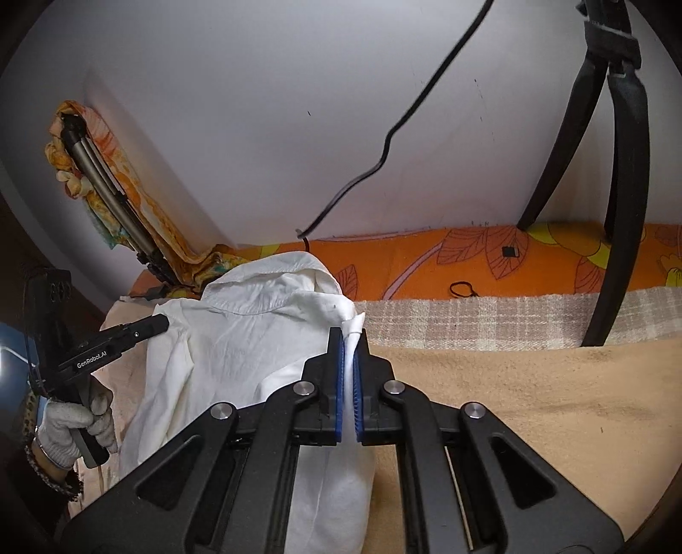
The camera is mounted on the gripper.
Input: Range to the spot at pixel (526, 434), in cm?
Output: 9.2 cm
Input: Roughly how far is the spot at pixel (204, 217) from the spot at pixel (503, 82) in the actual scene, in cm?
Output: 27.1 cm
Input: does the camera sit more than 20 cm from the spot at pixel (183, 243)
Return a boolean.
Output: true
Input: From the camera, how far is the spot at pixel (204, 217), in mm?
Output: 239 mm
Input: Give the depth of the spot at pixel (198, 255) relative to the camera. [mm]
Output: 301 mm
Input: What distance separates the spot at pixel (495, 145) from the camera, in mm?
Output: 128 mm
